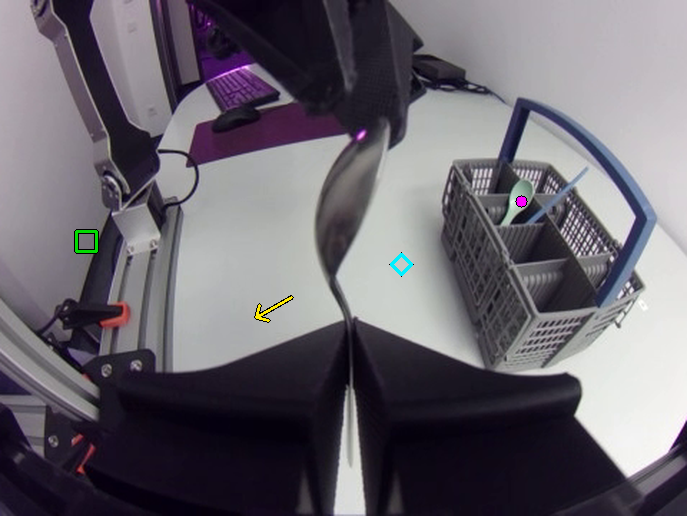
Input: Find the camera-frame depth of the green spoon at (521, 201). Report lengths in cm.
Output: 31
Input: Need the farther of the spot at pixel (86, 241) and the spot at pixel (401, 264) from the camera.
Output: spot at pixel (86, 241)
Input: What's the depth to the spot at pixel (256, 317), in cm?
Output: 36
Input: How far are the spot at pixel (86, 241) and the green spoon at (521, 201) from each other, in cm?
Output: 204
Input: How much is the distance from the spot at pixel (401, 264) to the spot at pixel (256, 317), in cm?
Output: 19
